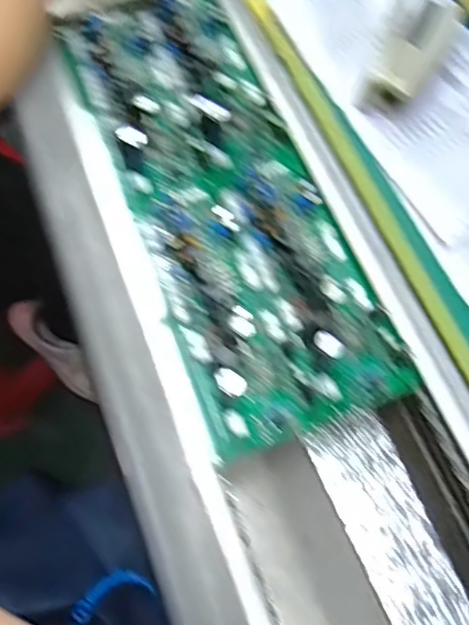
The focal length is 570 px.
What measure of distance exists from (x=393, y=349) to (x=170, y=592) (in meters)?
0.184

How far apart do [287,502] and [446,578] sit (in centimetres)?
11.7

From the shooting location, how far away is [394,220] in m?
0.380

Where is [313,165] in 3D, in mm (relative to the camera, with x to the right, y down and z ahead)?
(55, -103, 397)

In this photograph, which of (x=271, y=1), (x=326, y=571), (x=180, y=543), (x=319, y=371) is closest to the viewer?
(x=180, y=543)

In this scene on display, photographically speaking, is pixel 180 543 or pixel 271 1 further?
pixel 271 1

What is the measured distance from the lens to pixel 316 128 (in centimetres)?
40.6

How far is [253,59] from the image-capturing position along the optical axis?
433 millimetres

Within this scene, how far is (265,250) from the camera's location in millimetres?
375

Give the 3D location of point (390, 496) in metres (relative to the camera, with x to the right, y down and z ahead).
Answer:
(0.114, 0.134, 0.416)

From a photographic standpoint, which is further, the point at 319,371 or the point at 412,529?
the point at 412,529

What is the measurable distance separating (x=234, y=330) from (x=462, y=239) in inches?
6.42

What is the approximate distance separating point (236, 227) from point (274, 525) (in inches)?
8.48

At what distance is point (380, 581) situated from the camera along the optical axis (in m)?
0.395

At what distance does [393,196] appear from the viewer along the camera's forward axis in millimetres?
386

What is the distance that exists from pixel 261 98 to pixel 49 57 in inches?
6.40

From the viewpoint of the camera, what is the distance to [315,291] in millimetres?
344

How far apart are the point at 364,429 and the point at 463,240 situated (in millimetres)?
156

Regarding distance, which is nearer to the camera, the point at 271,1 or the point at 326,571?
the point at 326,571

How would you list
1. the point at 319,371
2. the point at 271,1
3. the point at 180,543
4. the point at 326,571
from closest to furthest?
1. the point at 180,543
2. the point at 319,371
3. the point at 326,571
4. the point at 271,1

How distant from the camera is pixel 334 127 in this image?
1.330ft

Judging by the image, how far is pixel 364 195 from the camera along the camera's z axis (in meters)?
0.387

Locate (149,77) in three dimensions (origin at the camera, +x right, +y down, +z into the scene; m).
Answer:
(-0.063, -0.174, 0.418)
